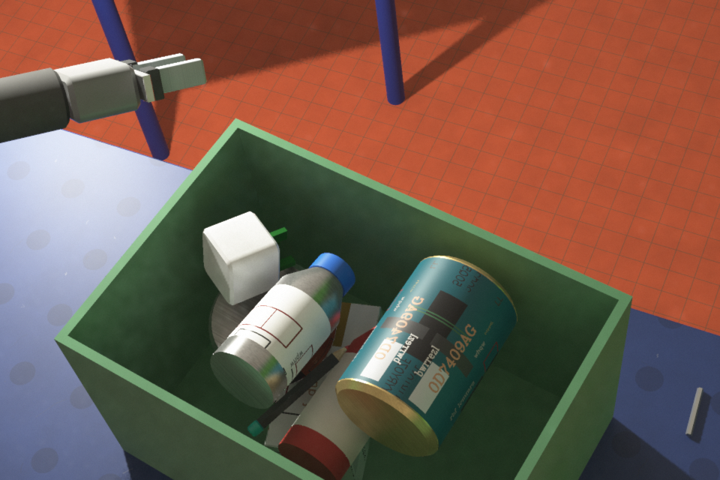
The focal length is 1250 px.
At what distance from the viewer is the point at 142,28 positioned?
210.9 centimetres

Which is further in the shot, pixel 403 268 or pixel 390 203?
pixel 403 268

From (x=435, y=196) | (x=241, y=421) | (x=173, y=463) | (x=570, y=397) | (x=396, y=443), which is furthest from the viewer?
(x=435, y=196)

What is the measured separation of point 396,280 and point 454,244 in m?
0.101

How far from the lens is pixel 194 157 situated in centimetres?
194.3

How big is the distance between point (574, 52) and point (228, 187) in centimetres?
120.9

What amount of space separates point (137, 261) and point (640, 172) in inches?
46.23

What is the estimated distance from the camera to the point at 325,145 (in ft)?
6.334

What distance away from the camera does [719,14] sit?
1.999 meters

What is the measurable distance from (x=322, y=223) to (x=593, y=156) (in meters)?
1.041

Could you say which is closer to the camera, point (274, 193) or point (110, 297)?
point (110, 297)

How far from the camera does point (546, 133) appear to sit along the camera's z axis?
1902 millimetres

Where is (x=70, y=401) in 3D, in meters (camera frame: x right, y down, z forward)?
(-0.221, 0.123, 0.951)

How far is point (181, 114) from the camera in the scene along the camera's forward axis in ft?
6.545

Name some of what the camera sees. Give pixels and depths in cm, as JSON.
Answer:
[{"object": "pencil", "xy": [296, 392], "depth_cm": 81.8}, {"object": "plug", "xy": [244, 257], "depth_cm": 81.6}]

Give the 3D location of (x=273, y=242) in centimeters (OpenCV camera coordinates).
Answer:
(-5.7, 0.2, 82.6)

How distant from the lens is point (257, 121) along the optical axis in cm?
197.2

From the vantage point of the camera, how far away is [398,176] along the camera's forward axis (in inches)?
74.19
